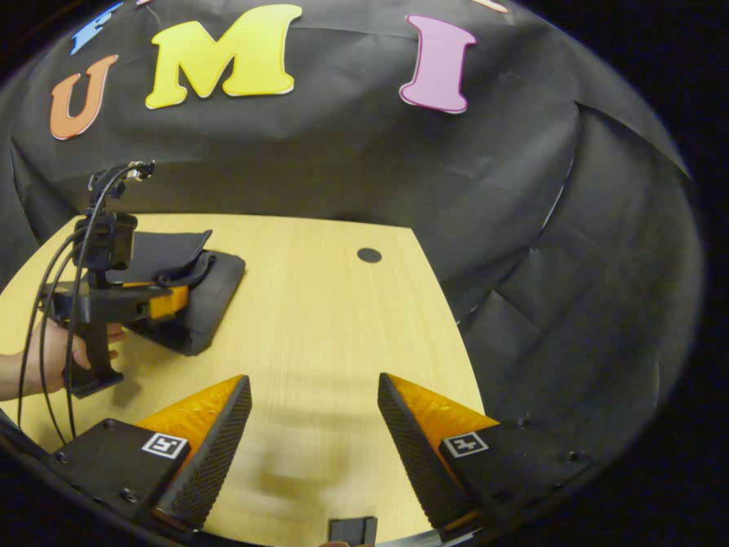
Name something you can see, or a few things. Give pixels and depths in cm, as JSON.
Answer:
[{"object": "folded jeans", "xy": [203, 300], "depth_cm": 36.0}, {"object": "black cloth wall", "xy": [361, 162], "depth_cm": 53.9}]

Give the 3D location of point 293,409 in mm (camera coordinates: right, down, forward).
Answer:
(-87, 207, 298)

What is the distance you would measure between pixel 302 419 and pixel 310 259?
1.193 ft

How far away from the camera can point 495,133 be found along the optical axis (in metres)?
0.478

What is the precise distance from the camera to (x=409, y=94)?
0.407 m

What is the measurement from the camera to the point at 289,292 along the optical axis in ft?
1.507

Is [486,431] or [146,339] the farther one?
[146,339]

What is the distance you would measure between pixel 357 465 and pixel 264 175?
2.148ft

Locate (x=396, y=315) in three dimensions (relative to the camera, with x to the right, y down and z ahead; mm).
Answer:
(60, 86, 471)

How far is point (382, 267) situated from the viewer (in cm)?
57.3

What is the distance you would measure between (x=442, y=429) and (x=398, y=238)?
612 mm

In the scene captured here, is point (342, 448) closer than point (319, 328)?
Yes

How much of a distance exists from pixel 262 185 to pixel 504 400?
1058mm

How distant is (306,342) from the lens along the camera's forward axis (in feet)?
1.273

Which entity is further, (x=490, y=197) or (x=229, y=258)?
(x=490, y=197)

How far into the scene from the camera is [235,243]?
0.534 m

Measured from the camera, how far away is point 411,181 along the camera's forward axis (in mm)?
580

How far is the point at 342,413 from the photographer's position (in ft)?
1.015
